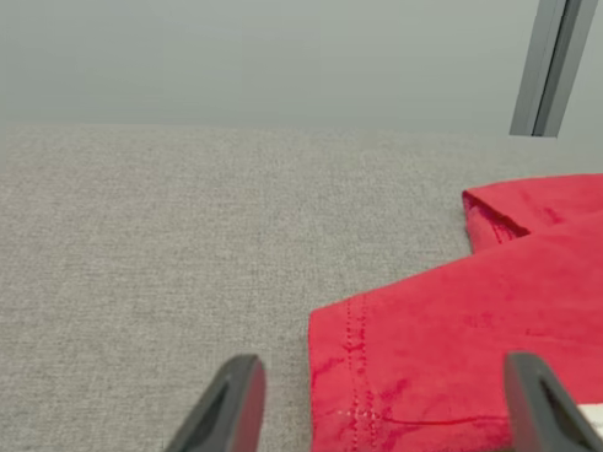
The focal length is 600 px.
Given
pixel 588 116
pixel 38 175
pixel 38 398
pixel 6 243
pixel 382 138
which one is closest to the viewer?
pixel 38 398

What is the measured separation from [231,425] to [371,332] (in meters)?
0.111

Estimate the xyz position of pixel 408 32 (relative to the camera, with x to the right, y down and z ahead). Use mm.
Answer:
(113, -198, 651)

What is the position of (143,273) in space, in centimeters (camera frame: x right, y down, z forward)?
(-6.1, 1.9, 24.6)

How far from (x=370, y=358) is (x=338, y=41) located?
0.525 meters

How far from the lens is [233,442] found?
0.271 ft

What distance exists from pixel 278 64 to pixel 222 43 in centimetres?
5.7

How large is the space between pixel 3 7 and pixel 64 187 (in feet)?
1.338

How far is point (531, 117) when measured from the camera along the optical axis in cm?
70.3

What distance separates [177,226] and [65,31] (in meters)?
0.450

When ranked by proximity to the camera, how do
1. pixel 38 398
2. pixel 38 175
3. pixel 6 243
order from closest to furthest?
pixel 38 398
pixel 6 243
pixel 38 175

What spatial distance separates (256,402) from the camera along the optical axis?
0.094 m

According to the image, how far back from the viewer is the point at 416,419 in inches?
6.45

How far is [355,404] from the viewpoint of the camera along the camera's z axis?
168mm

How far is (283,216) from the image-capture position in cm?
28.6

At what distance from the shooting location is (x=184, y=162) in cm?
34.8

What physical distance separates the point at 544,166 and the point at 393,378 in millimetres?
219

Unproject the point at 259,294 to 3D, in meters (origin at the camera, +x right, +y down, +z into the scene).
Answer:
(-0.015, 0.026, 0.233)

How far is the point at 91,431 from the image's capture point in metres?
0.179

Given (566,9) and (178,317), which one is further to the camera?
(566,9)

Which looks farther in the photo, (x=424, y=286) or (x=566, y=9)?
(x=566, y=9)

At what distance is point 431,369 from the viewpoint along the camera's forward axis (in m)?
0.178
